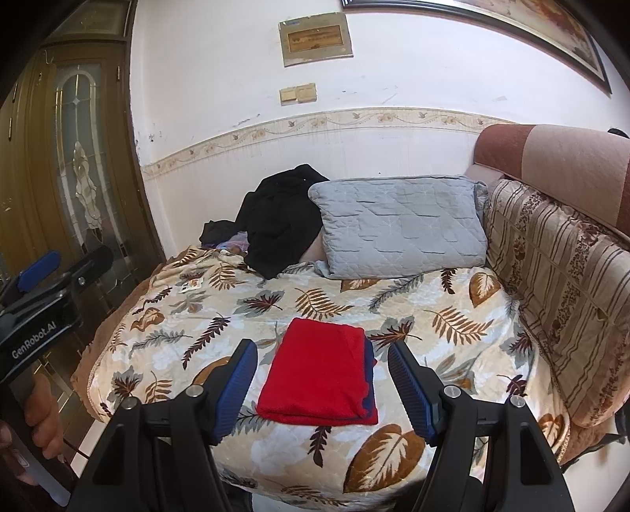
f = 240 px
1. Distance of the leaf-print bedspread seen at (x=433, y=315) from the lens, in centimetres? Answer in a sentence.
The distance from the camera to the leaf-print bedspread seen at (x=433, y=315) is 57.6 centimetres.
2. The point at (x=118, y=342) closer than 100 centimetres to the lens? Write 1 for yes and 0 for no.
1
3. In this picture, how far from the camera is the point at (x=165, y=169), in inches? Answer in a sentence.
From where the picture was taken, the point at (x=165, y=169) is about 45.5 inches away.
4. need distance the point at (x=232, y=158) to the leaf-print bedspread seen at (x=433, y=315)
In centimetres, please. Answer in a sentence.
Going straight from the point at (x=232, y=158) to the leaf-print bedspread seen at (x=433, y=315) covers 114.5 centimetres.
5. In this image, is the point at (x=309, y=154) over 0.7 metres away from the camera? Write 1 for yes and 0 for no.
1
